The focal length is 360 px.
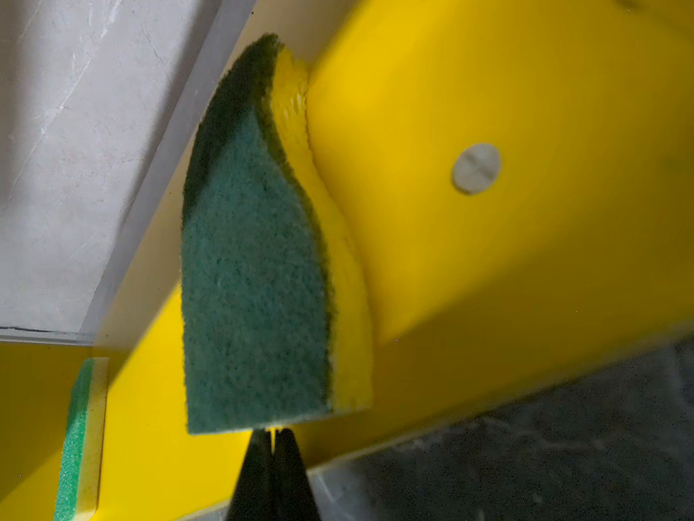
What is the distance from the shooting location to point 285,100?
0.107m

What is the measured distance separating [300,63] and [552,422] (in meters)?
0.114

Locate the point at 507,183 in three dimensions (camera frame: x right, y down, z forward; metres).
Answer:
(0.028, -0.013, 0.072)

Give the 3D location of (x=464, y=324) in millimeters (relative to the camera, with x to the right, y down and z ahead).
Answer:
(22, 11, 76)

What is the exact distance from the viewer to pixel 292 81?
11.3 centimetres

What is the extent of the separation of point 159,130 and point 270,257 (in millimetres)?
372

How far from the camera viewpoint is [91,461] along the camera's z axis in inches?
9.79

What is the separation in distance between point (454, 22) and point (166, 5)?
0.314 m

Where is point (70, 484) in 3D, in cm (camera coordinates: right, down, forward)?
(-20.7, 15.8, 23.9)

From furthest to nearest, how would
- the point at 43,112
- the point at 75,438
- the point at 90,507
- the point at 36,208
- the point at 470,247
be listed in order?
the point at 36,208
the point at 43,112
the point at 75,438
the point at 90,507
the point at 470,247

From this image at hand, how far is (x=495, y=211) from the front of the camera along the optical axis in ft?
0.240

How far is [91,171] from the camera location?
0.385 metres

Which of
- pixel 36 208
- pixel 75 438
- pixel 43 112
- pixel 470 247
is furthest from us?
pixel 36 208

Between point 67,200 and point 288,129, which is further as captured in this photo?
point 67,200

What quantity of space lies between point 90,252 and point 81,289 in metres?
0.113

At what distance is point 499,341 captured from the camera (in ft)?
0.236

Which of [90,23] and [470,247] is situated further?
[90,23]

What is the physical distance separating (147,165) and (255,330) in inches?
16.15

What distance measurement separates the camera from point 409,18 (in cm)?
9.3

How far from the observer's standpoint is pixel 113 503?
218 mm

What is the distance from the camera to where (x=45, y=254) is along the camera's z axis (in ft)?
1.548

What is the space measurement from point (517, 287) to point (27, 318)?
83.7 cm

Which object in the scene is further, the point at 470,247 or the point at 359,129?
the point at 359,129
